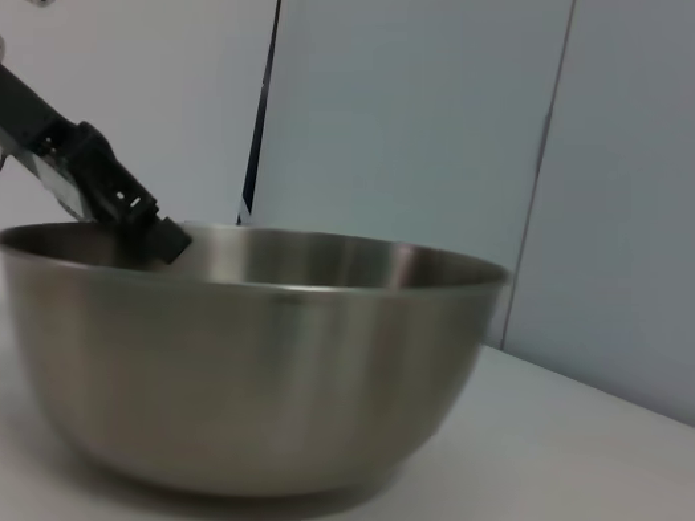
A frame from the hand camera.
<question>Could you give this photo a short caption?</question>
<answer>A shiny metal bowl sits on a white surface with a black gripper reaching over its rim.</answer>
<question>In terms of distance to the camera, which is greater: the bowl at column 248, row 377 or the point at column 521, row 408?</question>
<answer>The more distant is the point at column 521, row 408.</answer>
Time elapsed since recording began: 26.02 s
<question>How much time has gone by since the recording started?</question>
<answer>26.02 seconds</answer>
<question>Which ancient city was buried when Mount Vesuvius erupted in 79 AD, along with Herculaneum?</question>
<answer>The Roman city of Pompeii was buried in that eruption.</answer>
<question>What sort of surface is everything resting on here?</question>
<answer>A plain white tabletop</answer>
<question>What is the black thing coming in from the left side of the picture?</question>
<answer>It looks like part of a robot's gripper.</answer>
